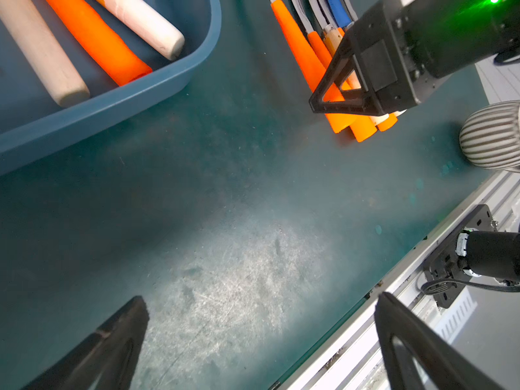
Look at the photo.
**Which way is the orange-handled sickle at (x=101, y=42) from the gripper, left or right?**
For the orange-handled sickle at (x=101, y=42), it's left.

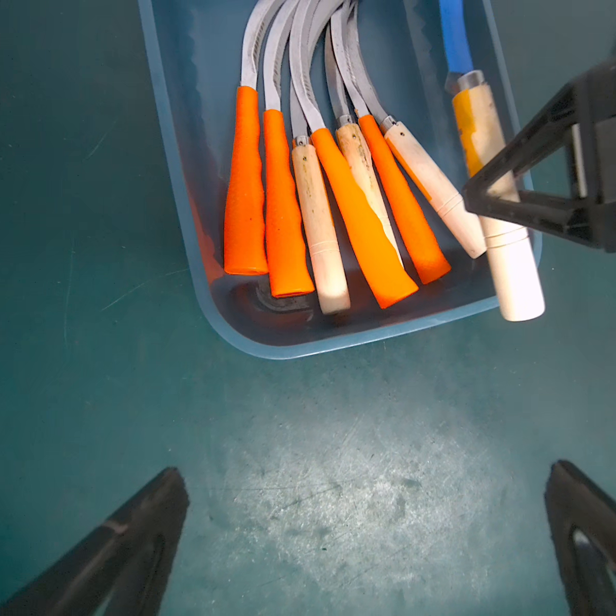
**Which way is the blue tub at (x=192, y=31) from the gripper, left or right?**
For the blue tub at (x=192, y=31), it's left.

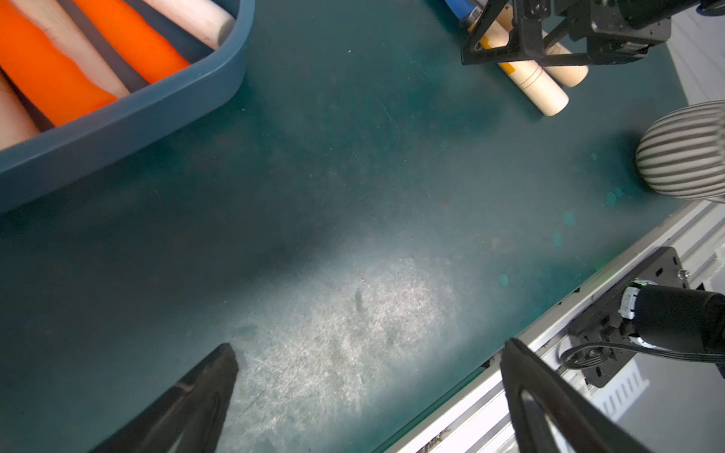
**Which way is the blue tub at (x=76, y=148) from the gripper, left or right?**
For the blue tub at (x=76, y=148), it's left.

